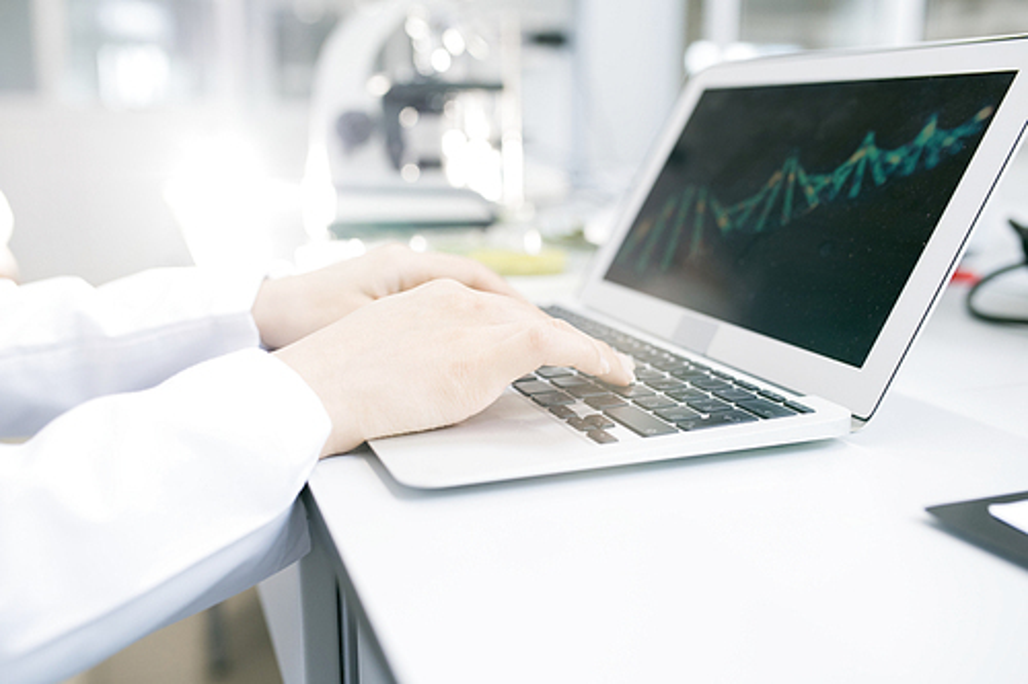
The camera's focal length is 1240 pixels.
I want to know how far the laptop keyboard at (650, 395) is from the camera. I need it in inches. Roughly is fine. 24 inches.
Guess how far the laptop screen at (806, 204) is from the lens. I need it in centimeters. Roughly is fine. 71 centimeters.
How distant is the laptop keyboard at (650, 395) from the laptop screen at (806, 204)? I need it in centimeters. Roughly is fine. 17 centimeters.
